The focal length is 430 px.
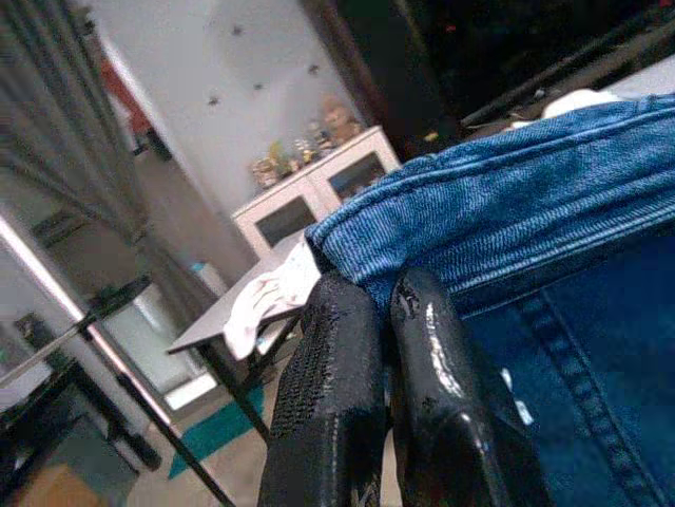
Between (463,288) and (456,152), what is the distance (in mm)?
36

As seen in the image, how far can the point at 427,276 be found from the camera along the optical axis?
3.44 inches

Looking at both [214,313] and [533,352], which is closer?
[533,352]

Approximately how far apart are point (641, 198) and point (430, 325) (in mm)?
78

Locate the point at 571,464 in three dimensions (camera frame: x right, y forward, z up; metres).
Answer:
(0.064, 0.118, -0.059)

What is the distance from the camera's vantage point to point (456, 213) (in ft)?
0.330

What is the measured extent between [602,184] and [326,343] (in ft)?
0.281

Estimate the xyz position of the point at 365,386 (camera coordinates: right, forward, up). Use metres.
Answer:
(0.004, 0.060, -0.019)

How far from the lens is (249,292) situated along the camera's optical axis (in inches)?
39.18

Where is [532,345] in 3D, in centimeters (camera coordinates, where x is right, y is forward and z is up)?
(5.4, 12.0, -2.7)

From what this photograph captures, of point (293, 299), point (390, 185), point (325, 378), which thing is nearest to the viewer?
point (325, 378)

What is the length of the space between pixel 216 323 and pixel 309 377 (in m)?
1.022

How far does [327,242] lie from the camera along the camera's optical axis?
0.299ft

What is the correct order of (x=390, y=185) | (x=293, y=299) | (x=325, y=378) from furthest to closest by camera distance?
(x=293, y=299)
(x=390, y=185)
(x=325, y=378)

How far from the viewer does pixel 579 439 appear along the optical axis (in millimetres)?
118

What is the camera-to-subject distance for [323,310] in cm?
7.8

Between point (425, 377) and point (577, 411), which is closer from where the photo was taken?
point (425, 377)

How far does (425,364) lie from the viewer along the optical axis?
0.064 metres

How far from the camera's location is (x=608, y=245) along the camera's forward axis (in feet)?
0.361

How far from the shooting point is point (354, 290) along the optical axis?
0.277 ft

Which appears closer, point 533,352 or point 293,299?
point 533,352

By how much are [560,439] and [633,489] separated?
2.2cm

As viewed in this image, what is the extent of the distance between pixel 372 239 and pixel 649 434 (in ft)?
0.321
